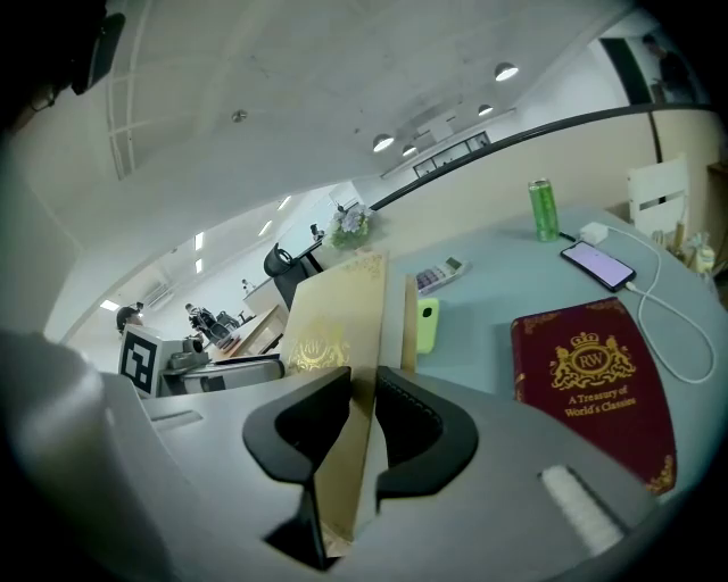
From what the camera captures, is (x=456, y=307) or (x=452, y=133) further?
(x=452, y=133)

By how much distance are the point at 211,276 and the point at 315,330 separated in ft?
20.64

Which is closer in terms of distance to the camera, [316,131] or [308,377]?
[308,377]

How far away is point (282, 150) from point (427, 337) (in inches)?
152.00

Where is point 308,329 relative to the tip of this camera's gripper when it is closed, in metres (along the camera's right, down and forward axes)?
(-0.044, -0.012, 0.040)

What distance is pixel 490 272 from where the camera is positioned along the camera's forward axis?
354 mm

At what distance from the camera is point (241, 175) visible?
81.29 inches

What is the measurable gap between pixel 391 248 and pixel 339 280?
668 mm

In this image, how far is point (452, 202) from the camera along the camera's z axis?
1.839ft

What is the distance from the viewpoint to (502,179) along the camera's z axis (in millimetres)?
435

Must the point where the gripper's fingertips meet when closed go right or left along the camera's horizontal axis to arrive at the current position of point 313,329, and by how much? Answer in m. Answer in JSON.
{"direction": "left", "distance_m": 0.039}

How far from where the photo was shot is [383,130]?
3926mm

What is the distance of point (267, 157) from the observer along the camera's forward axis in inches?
93.51

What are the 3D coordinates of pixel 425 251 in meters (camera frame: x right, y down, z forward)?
(0.242, -0.127, 0.663)

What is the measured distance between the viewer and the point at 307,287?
0.542ft

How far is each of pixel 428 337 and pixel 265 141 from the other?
12.441ft

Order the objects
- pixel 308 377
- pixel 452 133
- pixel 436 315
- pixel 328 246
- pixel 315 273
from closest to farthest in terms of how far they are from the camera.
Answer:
1. pixel 308 377
2. pixel 436 315
3. pixel 328 246
4. pixel 315 273
5. pixel 452 133

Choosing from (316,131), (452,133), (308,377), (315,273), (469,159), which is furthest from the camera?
(452,133)

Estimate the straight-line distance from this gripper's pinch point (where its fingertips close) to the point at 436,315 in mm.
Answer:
250

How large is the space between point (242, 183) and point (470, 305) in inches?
126.13

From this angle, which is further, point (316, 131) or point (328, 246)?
point (316, 131)

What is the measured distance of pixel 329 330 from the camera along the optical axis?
0.438 ft

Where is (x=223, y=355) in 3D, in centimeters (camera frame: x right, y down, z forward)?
(-116.6, 59.2, 110.5)

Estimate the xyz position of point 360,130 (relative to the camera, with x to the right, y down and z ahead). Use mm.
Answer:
(-152, -3972, 3565)

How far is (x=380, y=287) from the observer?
0.12 metres

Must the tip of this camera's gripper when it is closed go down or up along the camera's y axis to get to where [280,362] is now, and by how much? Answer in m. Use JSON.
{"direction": "down", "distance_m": 0.030}

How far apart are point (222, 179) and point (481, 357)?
127.32 inches
